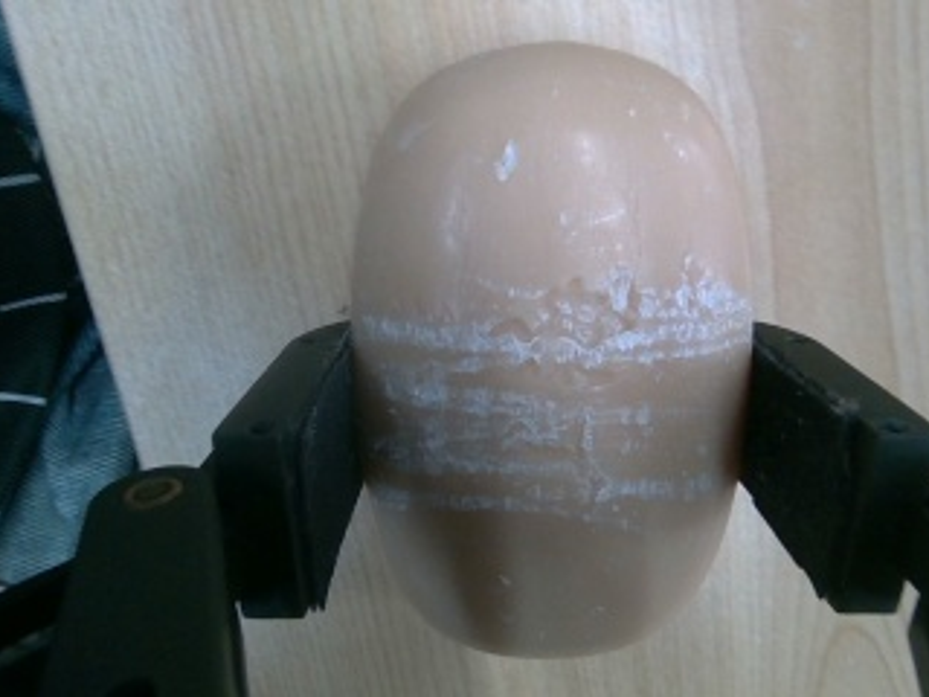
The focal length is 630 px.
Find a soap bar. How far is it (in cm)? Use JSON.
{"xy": [553, 312], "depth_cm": 7.1}
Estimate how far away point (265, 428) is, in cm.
6.6
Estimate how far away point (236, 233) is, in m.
0.105
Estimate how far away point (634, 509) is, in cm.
7.7
